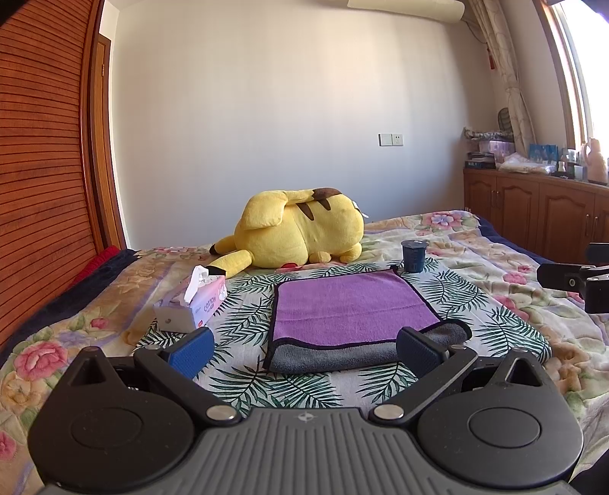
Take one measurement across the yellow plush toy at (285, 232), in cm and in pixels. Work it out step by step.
Actual size ≈ 20.8 cm
Edges: (280, 190), (289, 263)
Apparent size = sqrt((289 - 280)^2 + (263 - 190)^2) = 74 px
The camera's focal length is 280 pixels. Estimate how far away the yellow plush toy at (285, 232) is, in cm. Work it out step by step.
Depth = focal length * actual size / apparent size = 280 * 20.8 / 74 = 78.7 cm
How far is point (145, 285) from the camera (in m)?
0.659
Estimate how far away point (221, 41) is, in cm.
134.3
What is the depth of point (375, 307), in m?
0.487
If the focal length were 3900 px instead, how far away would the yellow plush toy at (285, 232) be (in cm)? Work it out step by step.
Depth = focal length * actual size / apparent size = 3900 * 20.8 / 74 = 1096.2 cm
